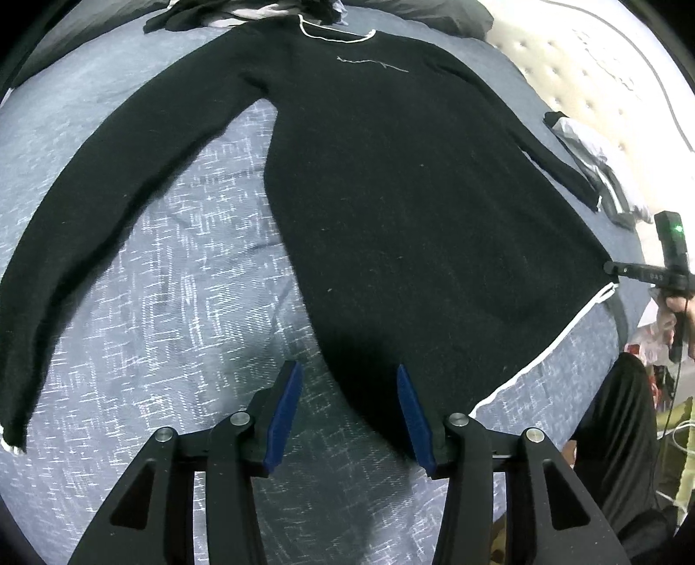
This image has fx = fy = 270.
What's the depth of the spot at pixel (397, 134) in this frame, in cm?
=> ~22.2 cm.
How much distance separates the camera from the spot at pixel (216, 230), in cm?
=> ~16.3 cm.
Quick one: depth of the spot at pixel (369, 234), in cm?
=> ~17.6 cm.
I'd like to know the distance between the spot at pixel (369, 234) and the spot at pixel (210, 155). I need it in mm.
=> ~142 mm.
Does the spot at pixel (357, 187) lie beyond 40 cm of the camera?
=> No.
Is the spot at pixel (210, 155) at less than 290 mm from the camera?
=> Yes.
